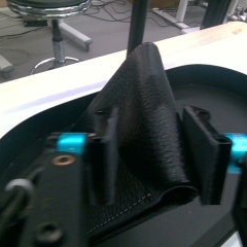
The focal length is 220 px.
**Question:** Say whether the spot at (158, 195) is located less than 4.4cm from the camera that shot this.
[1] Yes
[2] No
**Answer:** 2

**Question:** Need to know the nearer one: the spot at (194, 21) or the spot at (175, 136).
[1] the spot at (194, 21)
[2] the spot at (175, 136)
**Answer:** 2

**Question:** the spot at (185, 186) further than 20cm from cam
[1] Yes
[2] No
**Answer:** 2

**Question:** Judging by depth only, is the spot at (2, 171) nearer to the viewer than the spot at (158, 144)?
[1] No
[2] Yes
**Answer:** 1

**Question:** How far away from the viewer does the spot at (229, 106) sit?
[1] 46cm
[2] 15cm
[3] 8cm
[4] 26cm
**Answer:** 4

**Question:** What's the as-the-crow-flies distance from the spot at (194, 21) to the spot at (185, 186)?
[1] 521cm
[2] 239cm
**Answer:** 2

